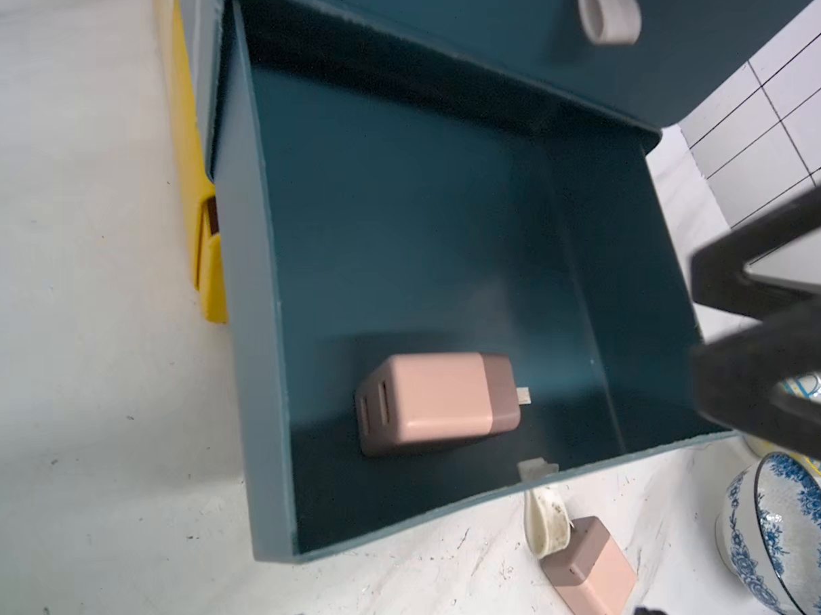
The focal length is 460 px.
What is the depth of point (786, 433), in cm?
10.9
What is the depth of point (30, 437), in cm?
17.2
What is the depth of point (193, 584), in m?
0.183
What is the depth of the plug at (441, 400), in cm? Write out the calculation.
True span ≈ 2.6 cm
Edges: (435, 353), (447, 443)
Apparent span = √((447 − 435)² + (443 − 353)²) = 91 px
Depth = focal length × true span ÷ apparent span = 460 × 2.6 ÷ 91 = 13.1 cm
